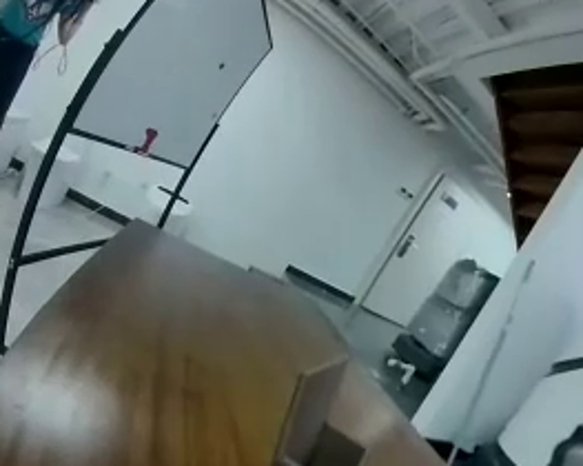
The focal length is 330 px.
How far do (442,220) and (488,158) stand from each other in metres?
0.989

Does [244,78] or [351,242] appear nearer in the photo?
[244,78]

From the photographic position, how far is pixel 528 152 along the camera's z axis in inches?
95.27

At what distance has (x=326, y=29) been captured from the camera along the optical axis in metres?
3.288

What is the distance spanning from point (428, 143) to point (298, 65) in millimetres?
1651

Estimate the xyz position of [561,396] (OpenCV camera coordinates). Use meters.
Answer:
(0.986, 0.603, 0.872)

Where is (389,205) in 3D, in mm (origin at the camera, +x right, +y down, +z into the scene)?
(1069, -342, 3817)

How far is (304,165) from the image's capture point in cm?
360.4

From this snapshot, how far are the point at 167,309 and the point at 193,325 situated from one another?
51 mm

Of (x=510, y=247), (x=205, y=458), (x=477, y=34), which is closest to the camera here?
(x=205, y=458)

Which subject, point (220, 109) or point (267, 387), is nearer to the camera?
point (267, 387)

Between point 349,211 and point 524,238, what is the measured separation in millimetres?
1898

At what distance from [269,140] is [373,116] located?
1.113 m

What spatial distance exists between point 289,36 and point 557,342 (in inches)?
138.60

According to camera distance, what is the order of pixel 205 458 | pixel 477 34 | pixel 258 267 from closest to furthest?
pixel 205 458
pixel 477 34
pixel 258 267

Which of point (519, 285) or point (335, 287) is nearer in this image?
point (519, 285)

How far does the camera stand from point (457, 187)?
3.899m

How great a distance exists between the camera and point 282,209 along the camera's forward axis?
3.635 metres

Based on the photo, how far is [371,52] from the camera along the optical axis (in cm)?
314.8

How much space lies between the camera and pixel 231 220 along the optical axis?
356.2 cm

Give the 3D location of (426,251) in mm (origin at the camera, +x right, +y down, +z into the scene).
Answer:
(1625, 190, 3969)

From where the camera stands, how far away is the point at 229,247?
3.594 meters

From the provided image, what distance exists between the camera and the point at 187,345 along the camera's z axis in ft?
1.642
